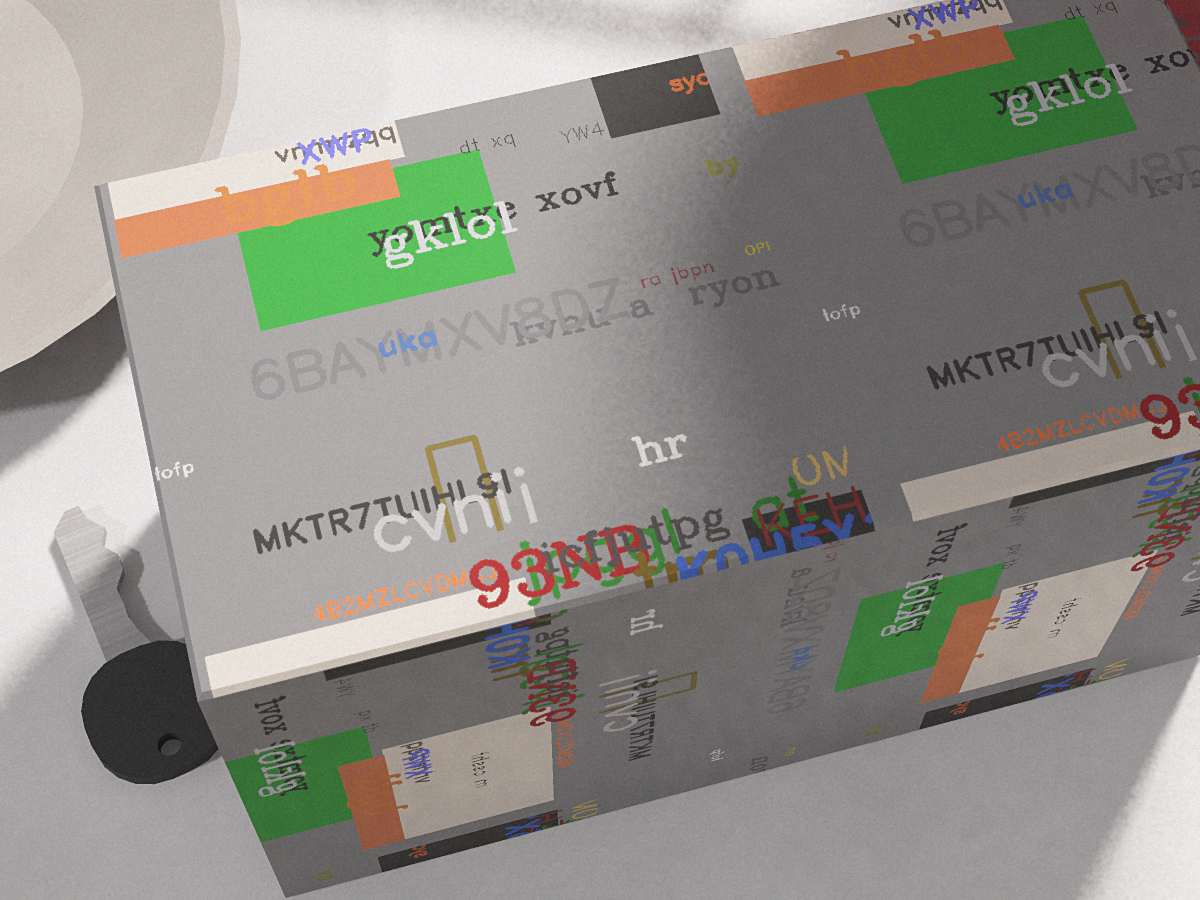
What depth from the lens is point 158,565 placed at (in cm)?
37.1

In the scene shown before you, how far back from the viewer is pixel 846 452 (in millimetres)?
281

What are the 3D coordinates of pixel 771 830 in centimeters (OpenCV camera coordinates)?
(2.8, 6.3, 35.0)

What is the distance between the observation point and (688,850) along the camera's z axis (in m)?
0.348

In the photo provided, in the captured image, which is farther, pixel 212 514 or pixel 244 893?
pixel 244 893

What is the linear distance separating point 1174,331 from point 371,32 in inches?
7.76

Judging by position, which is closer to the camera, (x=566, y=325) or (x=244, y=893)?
(x=566, y=325)

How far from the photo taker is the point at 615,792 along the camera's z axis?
1.122 feet

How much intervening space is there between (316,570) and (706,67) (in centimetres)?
9.6

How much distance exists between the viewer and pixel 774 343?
0.947 ft

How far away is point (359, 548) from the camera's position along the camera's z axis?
27.4 cm

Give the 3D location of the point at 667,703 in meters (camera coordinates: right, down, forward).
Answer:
(0.010, 0.037, 0.312)

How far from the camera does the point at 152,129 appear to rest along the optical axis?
399 mm

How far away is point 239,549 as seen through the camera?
0.274 meters

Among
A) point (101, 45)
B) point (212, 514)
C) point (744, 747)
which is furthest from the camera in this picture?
point (101, 45)

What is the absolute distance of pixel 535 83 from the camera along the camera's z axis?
1.380 feet

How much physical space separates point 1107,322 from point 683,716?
86 millimetres

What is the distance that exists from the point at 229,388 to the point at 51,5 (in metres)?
0.170

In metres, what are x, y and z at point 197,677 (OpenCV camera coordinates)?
(-0.051, 0.029, 0.265)

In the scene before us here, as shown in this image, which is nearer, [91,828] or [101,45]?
[91,828]

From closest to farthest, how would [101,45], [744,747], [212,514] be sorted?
1. [212,514]
2. [744,747]
3. [101,45]

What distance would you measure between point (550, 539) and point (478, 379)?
1.02 inches
